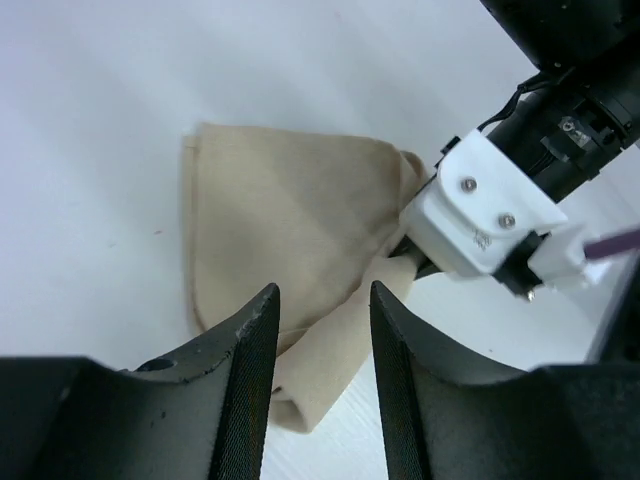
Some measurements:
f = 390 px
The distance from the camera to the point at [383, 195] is 13.7 inches.
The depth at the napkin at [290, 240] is 11.9 inches.
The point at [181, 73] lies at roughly 12.1 inches from the camera.
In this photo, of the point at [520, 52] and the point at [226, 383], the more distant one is the point at [520, 52].
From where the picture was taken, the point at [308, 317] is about 11.3 inches away.
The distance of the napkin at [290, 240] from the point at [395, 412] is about 8.6 inches.
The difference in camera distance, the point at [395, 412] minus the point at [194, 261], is -6.9 inches.
